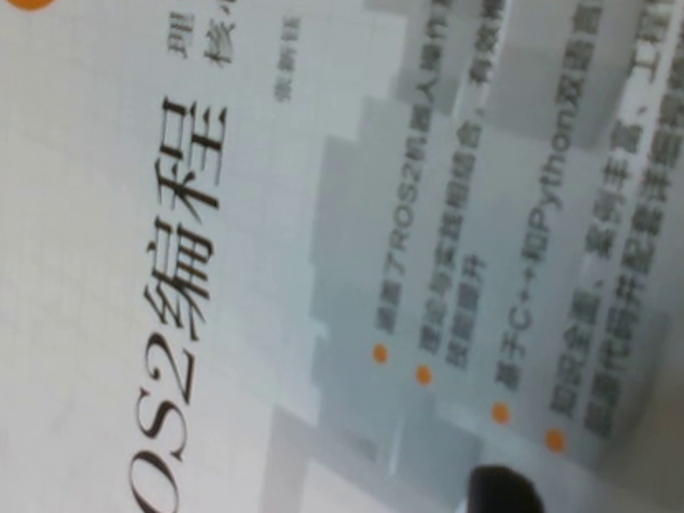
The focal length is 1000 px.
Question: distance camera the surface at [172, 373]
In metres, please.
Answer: Approximately 0.159 metres

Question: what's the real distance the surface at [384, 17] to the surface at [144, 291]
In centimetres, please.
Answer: Approximately 6.5 centimetres

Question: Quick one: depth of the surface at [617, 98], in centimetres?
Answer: Approximately 10.1 centimetres

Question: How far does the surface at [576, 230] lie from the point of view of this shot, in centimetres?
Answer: Approximately 10.5 centimetres

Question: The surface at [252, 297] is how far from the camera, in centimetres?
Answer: Approximately 14.2 centimetres

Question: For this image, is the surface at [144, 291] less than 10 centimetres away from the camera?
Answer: No

